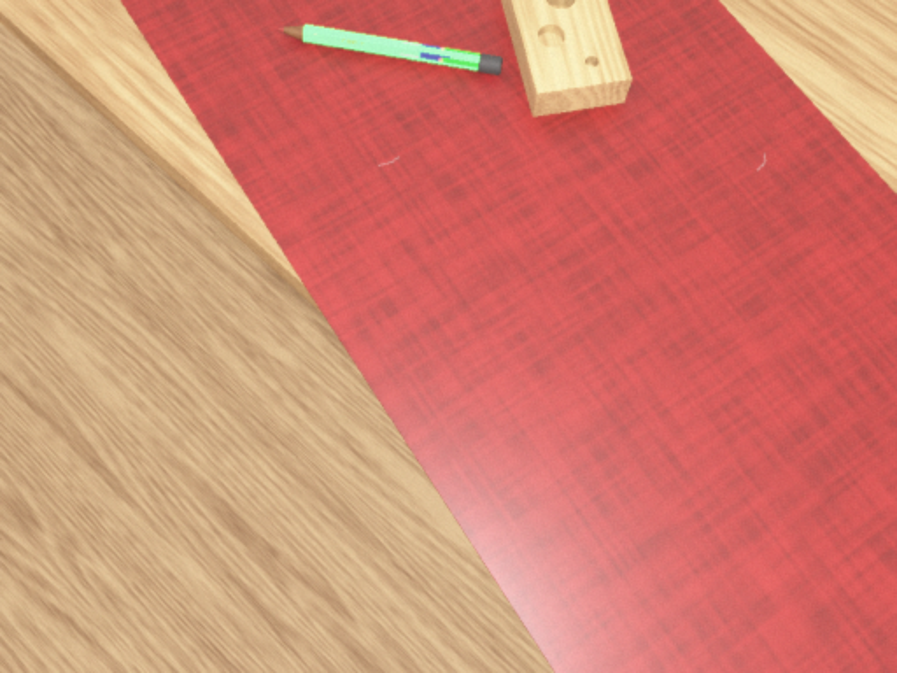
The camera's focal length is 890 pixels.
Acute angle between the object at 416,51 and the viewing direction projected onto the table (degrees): 84
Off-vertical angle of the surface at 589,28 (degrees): 90
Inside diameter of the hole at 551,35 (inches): 0.6
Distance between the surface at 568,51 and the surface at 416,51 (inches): 3.2
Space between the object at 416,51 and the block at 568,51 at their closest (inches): 0.4
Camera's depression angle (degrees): 70
